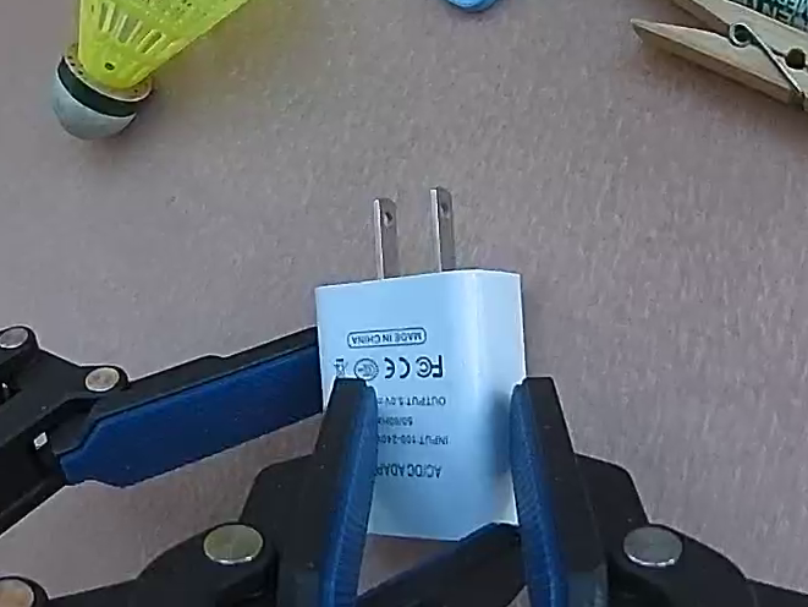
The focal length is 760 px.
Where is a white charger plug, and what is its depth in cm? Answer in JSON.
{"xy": [439, 343], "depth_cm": 12.6}
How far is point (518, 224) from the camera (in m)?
0.15
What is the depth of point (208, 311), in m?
0.18
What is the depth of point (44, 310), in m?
0.20
